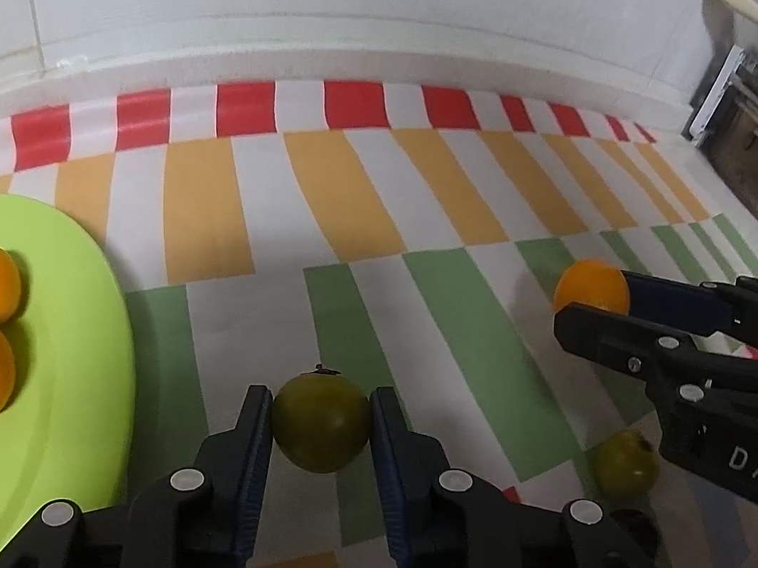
Say the depth of the green plate. (Unit: centimeters) No need to be exact. Answer: 13 centimetres
Would you mind estimating how wide the dark green round fruit @ (x=319, y=419) is? (Unit: centimeters) No need to be exact. Answer: 3 centimetres
How far into the scene is the dark green round fruit @ (x=319, y=419), counting from the camera? (Unit: centimeters) No need to be exact. Answer: 11 centimetres
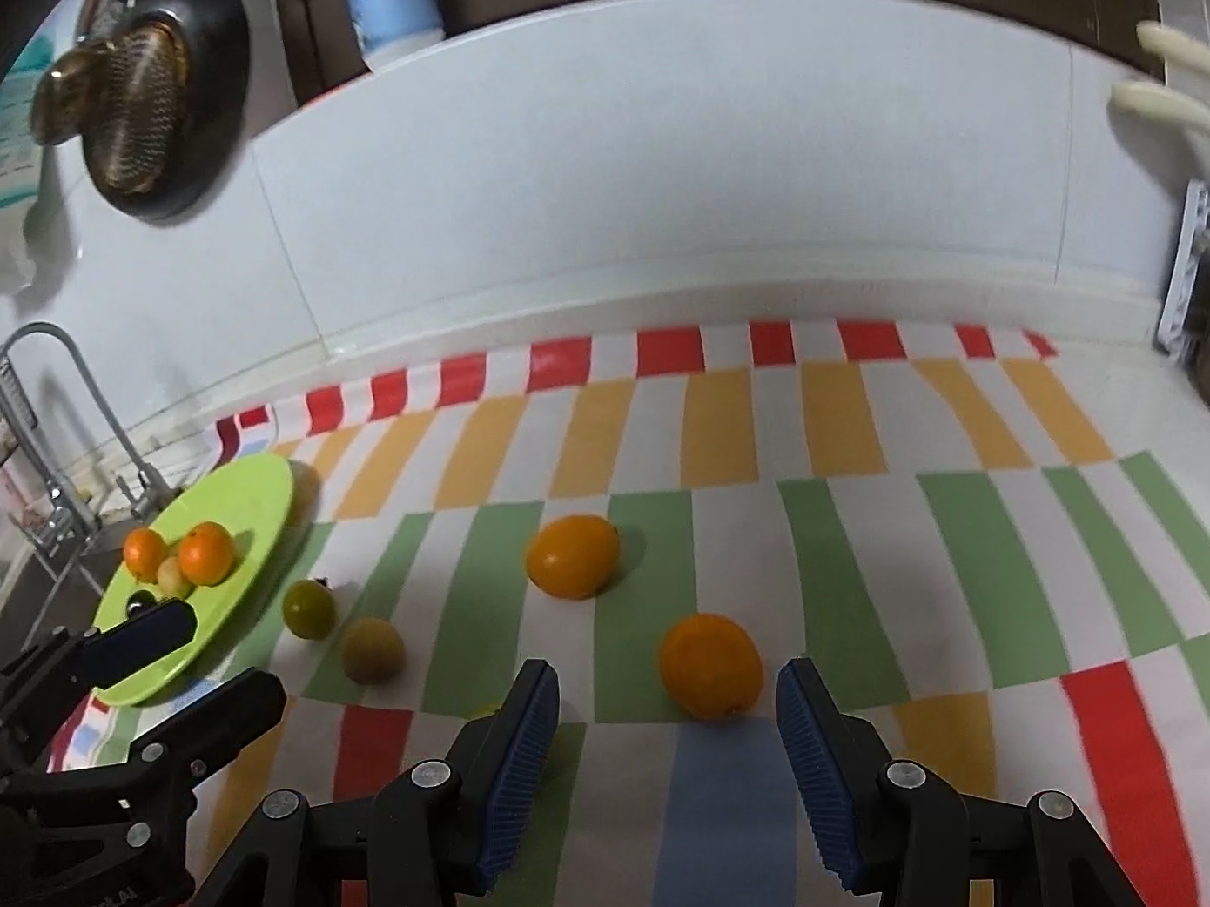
Say the depth of the round orange fruit @ (x=574, y=554). (Unit: centimeters) No need to be exact. Answer: 20 centimetres
Would you mind estimating how wide the round orange fruit @ (x=574, y=554) is? (Unit: centimeters) No need to be exact. Answer: 4 centimetres
How far into the scene is the striped cloth @ (x=903, y=504), counting from the camera? (Unit: centimeters) No need to be exact. Answer: 22 centimetres
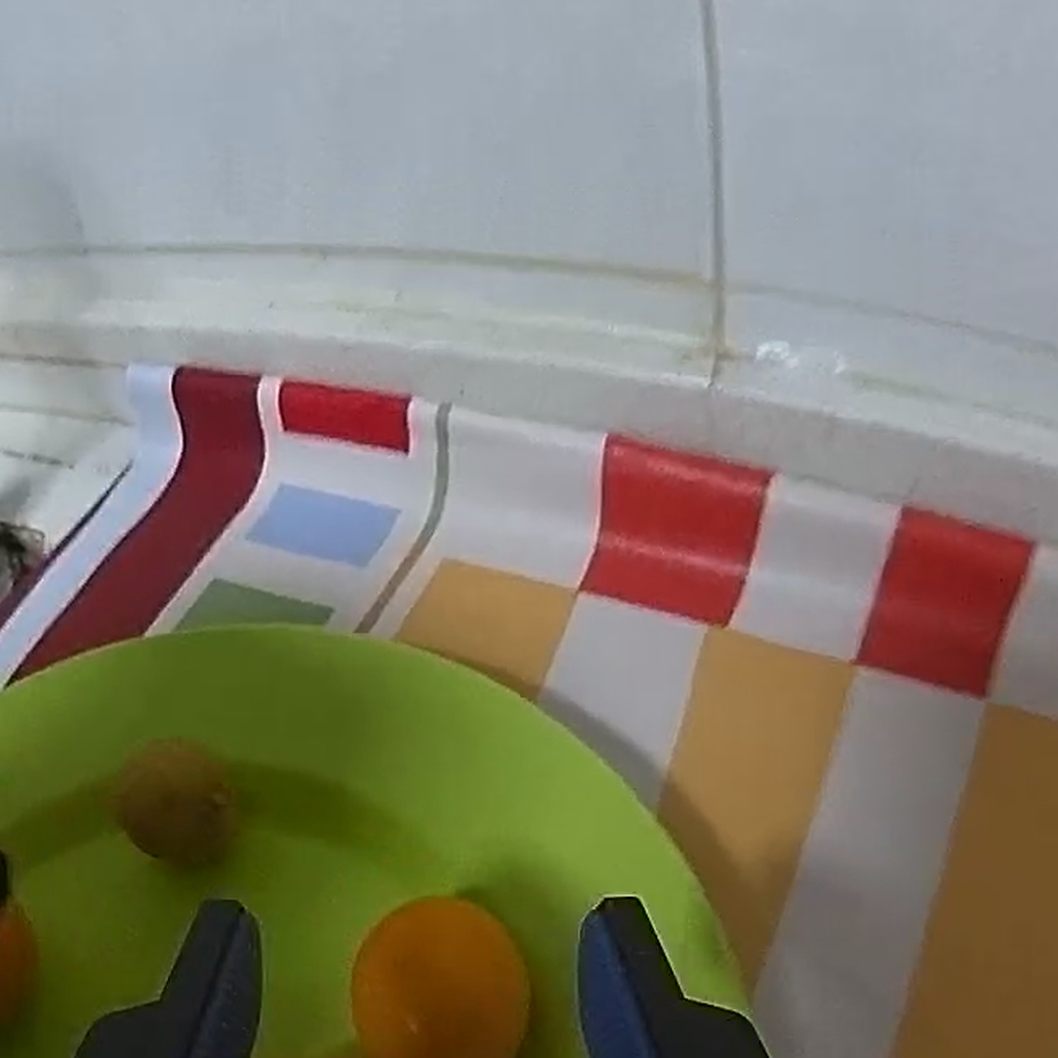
Say the depth of the brown fruit @ (x=175, y=790). (Unit: centimeters) No need to be exact. Answer: 20 centimetres
How far into the scene is the striped cloth, counting from the camera? (Unit: centimeters) No need to be exact. Answer: 18 centimetres
